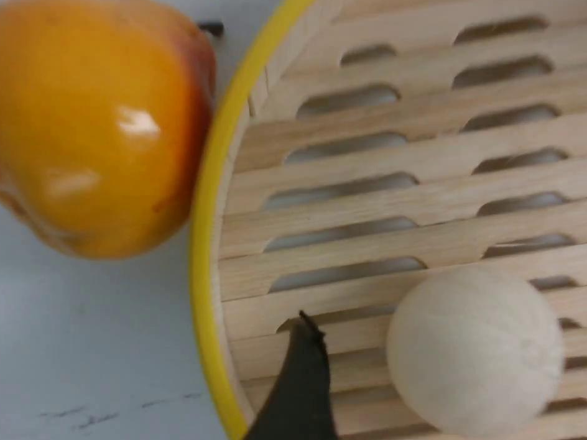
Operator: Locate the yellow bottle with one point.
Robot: Not in view.
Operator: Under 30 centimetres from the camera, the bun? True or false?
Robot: True.
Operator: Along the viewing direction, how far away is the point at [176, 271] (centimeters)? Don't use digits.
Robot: Twenty-three centimetres.
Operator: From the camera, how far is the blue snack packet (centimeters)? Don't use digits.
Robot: No blue snack packet visible.
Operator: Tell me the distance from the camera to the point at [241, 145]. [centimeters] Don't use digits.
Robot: Nineteen centimetres.
